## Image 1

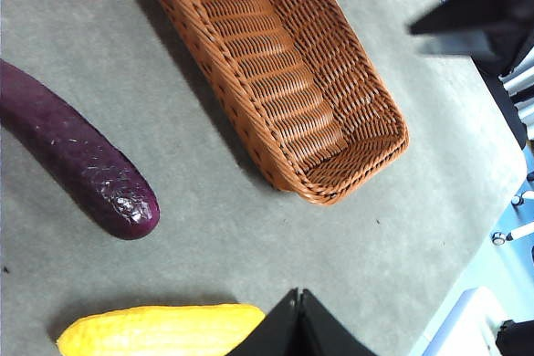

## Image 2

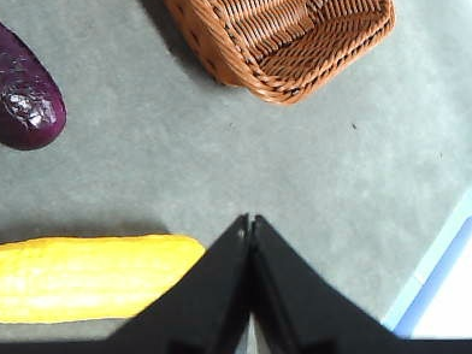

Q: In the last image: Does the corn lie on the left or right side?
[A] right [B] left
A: B
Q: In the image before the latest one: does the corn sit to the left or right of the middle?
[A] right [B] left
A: B
